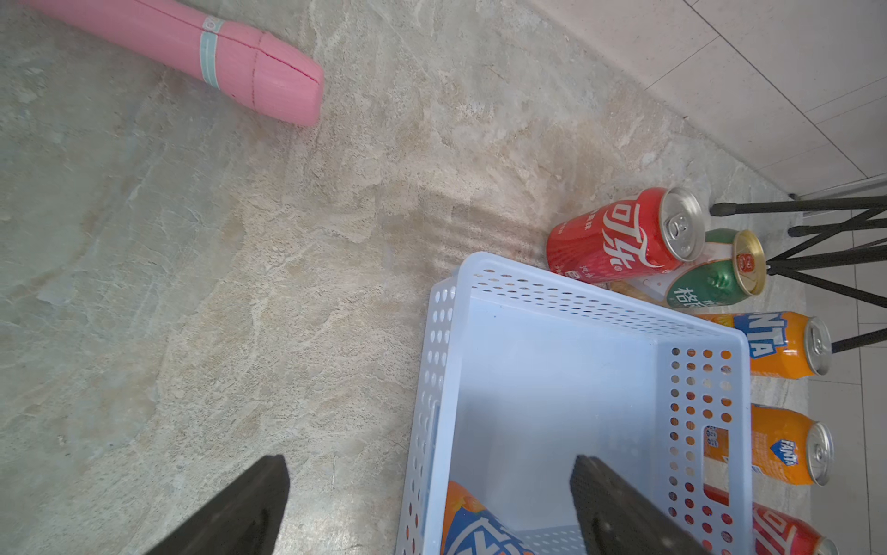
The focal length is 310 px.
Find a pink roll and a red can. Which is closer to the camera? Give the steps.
Pink roll: at (223, 52), depth: about 18.6 cm
Red can: at (642, 236), depth: about 22.7 cm
Compare the depths: 18.6 < 22.7
Answer: pink roll
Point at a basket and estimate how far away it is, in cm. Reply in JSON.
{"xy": [561, 371], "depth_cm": 31.1}
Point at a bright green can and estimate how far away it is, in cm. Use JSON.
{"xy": [725, 276], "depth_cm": 25.4}
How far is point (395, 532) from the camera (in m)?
0.237
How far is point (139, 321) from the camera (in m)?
0.189
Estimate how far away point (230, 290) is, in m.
0.209
